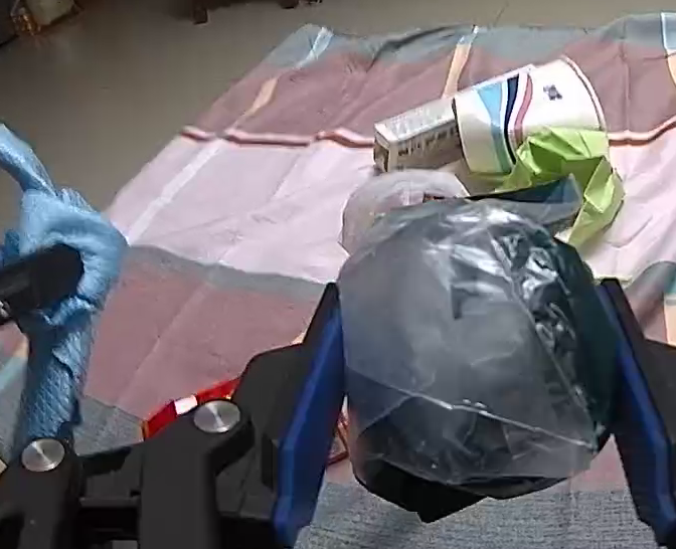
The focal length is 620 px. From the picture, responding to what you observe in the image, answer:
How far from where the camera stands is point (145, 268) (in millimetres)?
431

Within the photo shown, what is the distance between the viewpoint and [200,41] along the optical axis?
2485 millimetres

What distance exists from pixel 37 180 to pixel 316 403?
0.169 meters

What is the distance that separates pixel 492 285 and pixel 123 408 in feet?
0.947

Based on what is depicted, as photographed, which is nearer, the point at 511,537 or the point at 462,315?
the point at 462,315

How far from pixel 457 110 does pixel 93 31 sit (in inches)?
140.47

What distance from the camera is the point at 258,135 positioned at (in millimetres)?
537

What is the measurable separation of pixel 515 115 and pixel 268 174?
0.211 metres

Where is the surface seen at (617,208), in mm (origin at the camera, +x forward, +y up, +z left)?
(317, 33, -153)

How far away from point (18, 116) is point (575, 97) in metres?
2.828

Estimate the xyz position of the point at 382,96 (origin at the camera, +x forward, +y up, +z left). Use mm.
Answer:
(520, 154, -37)

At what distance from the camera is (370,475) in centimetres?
11.5

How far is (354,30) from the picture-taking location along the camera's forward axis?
2.063 metres

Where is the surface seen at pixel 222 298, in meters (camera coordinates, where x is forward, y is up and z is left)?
(0.385, -0.016, 0.072)

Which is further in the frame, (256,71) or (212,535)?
(256,71)

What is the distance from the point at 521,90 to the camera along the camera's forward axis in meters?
0.355

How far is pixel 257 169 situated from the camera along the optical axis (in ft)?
1.622

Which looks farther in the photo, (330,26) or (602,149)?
(330,26)

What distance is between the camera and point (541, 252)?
10.6 centimetres

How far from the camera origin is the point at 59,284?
20.2 centimetres

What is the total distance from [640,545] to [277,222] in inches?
12.13

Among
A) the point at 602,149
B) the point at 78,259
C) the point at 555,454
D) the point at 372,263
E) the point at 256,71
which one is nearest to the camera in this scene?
the point at 555,454

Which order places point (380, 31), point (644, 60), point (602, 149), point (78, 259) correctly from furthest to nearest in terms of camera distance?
point (380, 31)
point (644, 60)
point (602, 149)
point (78, 259)
